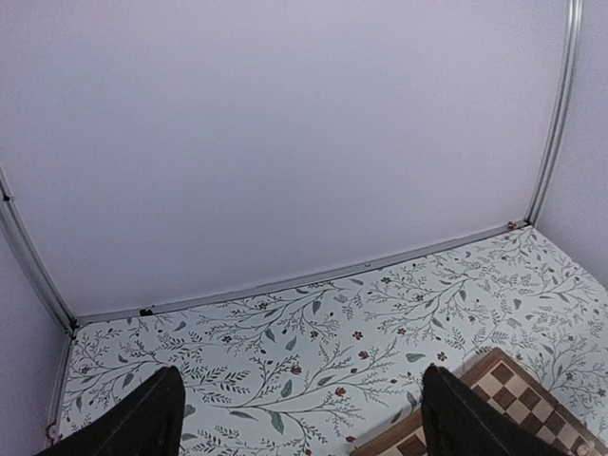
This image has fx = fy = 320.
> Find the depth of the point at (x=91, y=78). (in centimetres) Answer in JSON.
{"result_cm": 35.0}
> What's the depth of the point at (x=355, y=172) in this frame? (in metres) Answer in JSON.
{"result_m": 0.552}
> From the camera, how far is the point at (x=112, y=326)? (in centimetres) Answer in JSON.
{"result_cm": 51.1}
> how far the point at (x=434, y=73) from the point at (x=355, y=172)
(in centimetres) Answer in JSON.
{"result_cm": 22.9}
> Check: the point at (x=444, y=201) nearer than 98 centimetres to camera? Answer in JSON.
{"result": true}
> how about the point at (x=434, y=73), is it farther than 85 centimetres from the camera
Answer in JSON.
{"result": false}
